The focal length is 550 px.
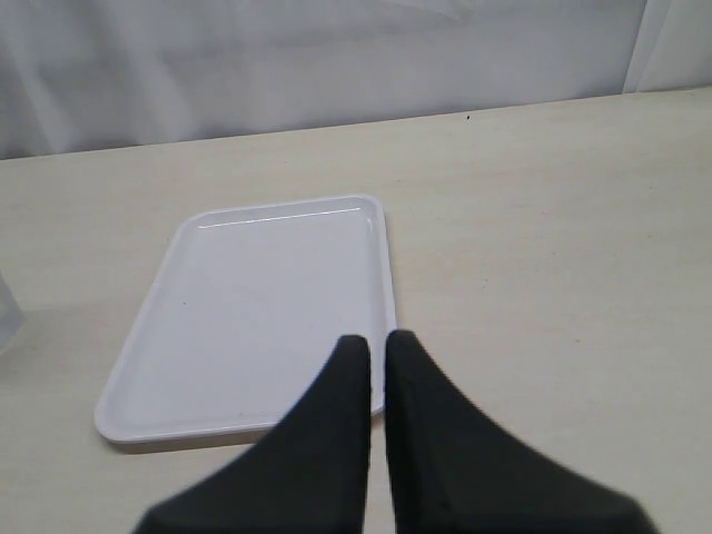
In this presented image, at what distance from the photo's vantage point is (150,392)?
1.166 ft

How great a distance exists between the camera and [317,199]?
1.731 feet

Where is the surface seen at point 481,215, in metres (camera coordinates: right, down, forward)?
(0.111, -0.026, 0.481)

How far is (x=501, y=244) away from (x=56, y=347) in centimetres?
34.6

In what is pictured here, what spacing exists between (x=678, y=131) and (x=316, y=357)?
0.456 metres

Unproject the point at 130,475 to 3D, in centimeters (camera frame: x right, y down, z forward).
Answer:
(-12.4, 12.7, 30.6)

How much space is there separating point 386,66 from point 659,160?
32.1 cm

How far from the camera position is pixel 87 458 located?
31.9 centimetres

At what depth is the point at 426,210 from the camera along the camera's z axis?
1.640 ft

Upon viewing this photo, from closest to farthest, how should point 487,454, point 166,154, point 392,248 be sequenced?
1. point 487,454
2. point 392,248
3. point 166,154

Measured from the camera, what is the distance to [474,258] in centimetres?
42.9

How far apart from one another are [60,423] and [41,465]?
3.0 centimetres

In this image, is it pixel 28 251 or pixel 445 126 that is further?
pixel 445 126

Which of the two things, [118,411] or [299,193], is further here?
[299,193]

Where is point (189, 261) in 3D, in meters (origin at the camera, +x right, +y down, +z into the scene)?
(-0.143, 0.015, 0.477)

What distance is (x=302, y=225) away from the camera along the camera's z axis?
50.7 cm

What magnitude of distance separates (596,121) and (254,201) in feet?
1.273

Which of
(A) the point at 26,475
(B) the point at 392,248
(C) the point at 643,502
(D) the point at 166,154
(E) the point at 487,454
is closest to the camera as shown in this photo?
(E) the point at 487,454

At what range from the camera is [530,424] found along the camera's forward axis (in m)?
0.299

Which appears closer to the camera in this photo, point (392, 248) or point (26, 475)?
point (26, 475)

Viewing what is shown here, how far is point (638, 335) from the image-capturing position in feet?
1.126

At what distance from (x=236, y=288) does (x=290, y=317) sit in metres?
0.063

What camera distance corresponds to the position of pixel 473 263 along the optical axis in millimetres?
423
